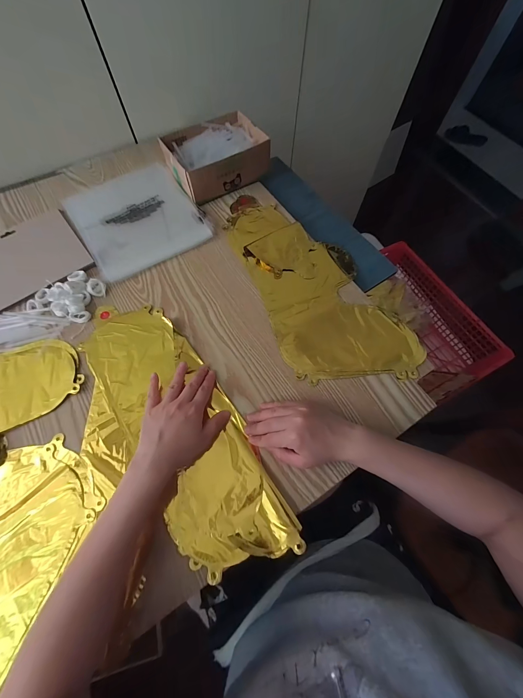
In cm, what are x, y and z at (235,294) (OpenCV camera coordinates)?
(-4.5, -9.5, 47.4)

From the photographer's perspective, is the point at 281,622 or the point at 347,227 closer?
the point at 281,622

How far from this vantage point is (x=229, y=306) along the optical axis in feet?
1.524

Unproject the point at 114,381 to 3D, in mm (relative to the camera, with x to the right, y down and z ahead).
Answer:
(-220, 48, 408)

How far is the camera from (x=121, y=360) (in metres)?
0.420

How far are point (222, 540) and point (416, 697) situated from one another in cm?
20.8

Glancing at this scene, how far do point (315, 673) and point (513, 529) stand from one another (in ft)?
0.805

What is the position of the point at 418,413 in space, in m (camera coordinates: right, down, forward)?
(0.229, 0.093, 0.396)

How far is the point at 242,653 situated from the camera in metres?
0.368

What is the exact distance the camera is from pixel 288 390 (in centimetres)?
40.8

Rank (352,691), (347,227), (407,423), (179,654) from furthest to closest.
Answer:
(179,654), (347,227), (407,423), (352,691)

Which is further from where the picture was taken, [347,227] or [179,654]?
[179,654]

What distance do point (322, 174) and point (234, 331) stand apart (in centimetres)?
145.6

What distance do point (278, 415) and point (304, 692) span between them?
233 millimetres

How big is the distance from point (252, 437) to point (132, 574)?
0.206 metres

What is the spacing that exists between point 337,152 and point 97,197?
4.183 feet

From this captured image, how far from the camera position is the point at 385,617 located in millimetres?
239

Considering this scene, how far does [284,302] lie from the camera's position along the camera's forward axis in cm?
46.5

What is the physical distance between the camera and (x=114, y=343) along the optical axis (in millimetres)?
431

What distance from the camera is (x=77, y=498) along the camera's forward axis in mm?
347

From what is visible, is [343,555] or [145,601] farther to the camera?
[343,555]

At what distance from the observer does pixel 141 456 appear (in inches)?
12.32

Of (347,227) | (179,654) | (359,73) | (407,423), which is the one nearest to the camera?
(407,423)
